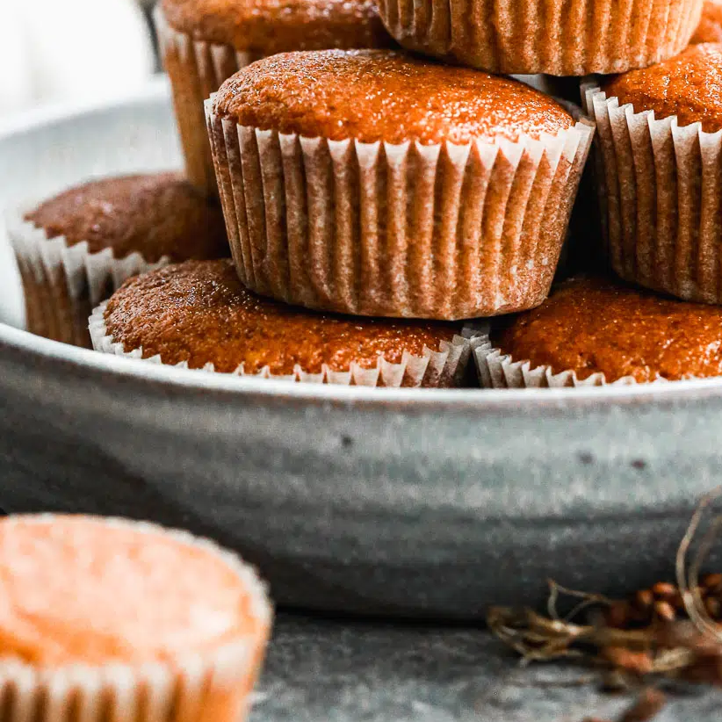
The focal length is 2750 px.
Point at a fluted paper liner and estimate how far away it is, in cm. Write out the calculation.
Pixel: (399, 219)
Edge pixels: (225, 212), (566, 225)
Apparent size = sqrt((566 - 225)**2 + (225 - 212)**2) = 341 px
Physical size ~ 6.0 cm
Distance = focal length * physical size / apparent size = 2750 * 6.0 / 341 = 48.4 cm
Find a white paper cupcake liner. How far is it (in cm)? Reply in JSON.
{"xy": [547, 377], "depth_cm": 47.0}
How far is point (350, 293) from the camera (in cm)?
48.1
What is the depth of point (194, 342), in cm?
47.3
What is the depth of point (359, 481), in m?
0.432
